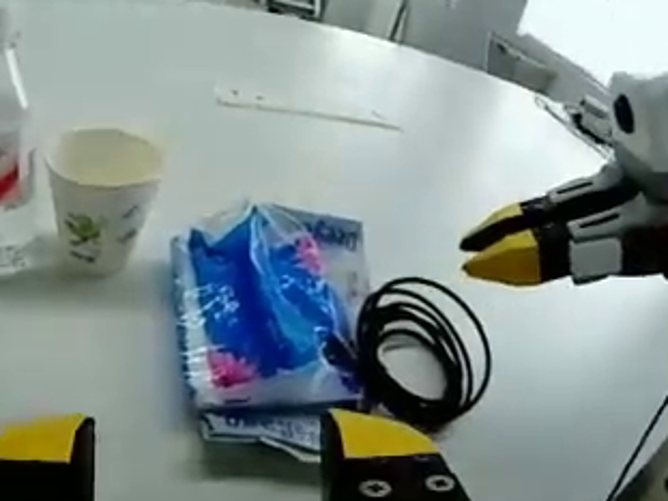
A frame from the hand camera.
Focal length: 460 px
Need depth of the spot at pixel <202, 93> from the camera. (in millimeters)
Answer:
Estimated at 537mm.
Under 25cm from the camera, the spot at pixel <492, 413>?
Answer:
no
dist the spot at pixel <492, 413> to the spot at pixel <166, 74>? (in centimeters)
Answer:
Around 55.6cm, point to point.
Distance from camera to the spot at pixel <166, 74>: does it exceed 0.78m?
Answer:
no
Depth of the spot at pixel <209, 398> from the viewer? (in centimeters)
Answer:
About 22.1cm.
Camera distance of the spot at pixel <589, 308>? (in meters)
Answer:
0.499m from the camera.
